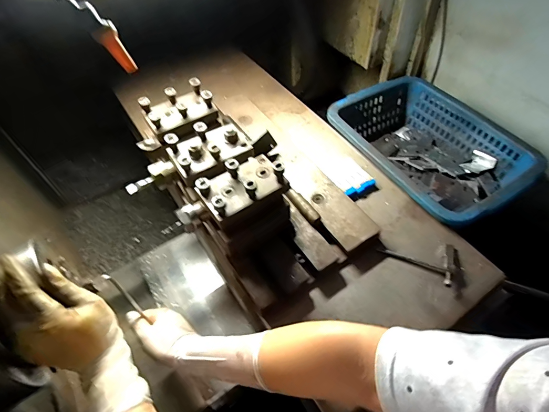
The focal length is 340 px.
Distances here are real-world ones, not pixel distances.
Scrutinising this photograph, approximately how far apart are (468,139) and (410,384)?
55.1 cm

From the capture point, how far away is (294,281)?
1.404 feet

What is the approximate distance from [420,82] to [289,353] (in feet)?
2.057

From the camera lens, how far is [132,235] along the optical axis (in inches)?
36.34

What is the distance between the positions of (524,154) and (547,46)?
18.2 cm

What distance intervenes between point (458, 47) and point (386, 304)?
658 millimetres

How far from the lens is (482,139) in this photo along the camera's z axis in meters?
0.606

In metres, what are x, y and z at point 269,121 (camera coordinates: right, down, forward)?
(-0.007, -0.156, 0.623)

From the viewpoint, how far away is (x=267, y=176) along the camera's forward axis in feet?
1.371

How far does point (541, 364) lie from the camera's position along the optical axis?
7.73 inches

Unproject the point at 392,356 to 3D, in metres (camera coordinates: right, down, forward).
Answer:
(0.094, 0.119, 0.260)

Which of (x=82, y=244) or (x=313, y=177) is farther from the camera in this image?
(x=82, y=244)

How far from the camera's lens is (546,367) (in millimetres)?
193

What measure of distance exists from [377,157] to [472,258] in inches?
8.41

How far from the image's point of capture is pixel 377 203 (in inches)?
20.55

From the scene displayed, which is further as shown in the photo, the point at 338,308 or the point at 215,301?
the point at 215,301

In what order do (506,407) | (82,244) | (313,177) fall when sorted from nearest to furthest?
(506,407), (313,177), (82,244)

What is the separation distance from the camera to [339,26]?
84.4 centimetres

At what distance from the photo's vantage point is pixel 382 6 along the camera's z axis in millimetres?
745

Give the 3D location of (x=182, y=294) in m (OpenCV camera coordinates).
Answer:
(-0.152, 0.147, 0.579)

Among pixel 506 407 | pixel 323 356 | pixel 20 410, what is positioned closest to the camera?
pixel 506 407

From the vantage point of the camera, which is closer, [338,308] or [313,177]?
[338,308]

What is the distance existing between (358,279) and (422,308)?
87 mm
